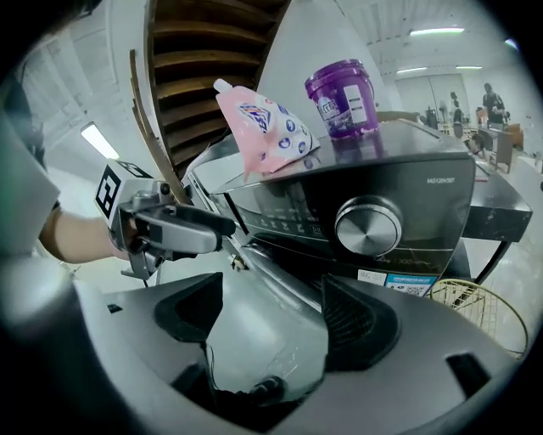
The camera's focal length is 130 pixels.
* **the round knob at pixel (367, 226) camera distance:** 96 millimeters
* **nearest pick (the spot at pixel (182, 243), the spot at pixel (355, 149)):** The spot at pixel (182, 243)
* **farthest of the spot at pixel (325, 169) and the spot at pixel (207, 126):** The spot at pixel (207, 126)
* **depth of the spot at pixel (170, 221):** 105 millimeters
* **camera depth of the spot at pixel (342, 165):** 104 millimeters
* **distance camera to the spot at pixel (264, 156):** 192 millimeters
